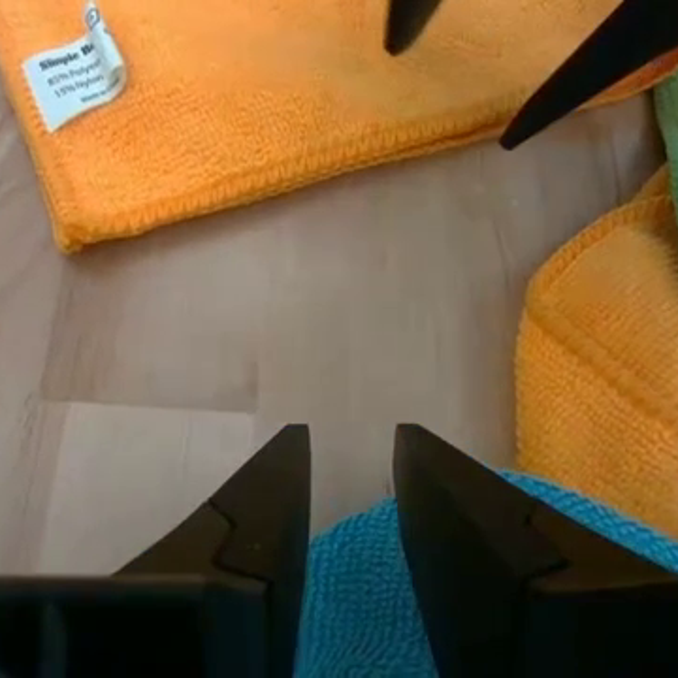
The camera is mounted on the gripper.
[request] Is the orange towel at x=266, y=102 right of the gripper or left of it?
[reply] Relative to the end effector, the orange towel at x=266, y=102 falls on the left.
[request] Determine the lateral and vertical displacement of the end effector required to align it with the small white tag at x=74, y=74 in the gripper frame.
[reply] To center the small white tag at x=74, y=74 on the tool axis, the gripper moves 67mm to the left and 65mm up.
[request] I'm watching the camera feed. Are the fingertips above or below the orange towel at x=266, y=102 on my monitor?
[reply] In the photo, the fingertips are below the orange towel at x=266, y=102.
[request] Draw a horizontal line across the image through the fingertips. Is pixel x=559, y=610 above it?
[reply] No.
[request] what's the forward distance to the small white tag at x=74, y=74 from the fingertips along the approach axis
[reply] Depth-wise, along the approach, the small white tag at x=74, y=74 lies in front of the fingers by 70mm.
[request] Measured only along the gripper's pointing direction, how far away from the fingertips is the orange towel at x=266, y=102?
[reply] The approach-axis offset between the TCP and the orange towel at x=266, y=102 is 75mm.
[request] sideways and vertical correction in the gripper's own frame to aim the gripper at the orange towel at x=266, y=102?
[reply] To line the gripper up with the orange towel at x=266, y=102 in its own frame, it should move 20mm to the left and 58mm up.
